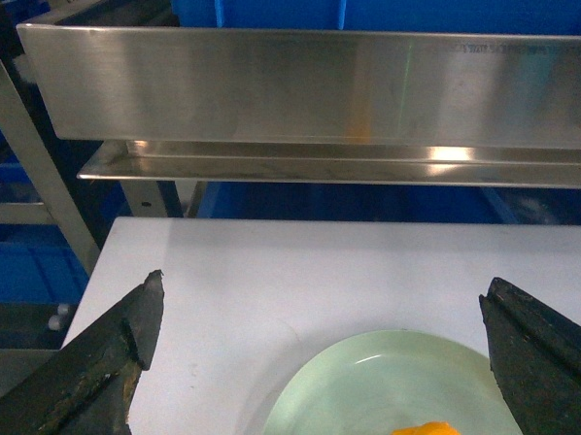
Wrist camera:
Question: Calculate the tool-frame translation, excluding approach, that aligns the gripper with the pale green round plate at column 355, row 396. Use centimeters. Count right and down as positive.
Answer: (3.6, 15.7)

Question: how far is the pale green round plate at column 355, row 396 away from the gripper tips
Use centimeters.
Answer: 17.9

